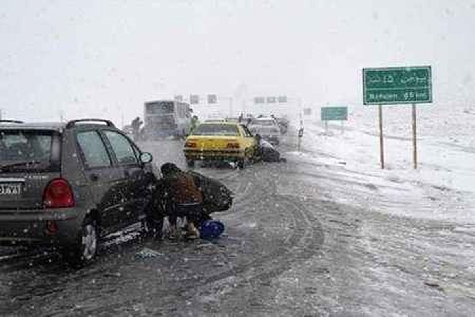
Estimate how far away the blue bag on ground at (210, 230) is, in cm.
929.7
